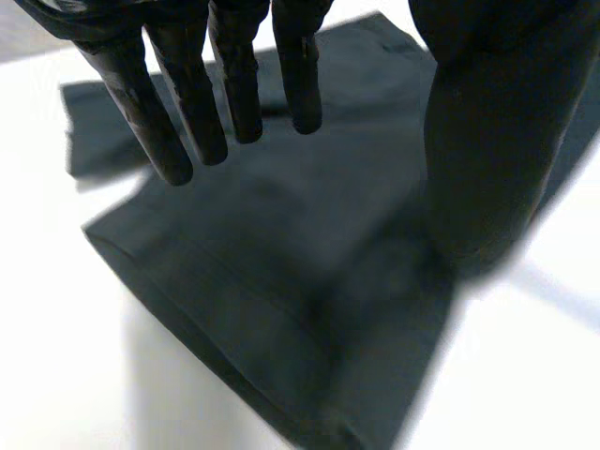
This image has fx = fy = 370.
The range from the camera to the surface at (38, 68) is 57.3 cm.
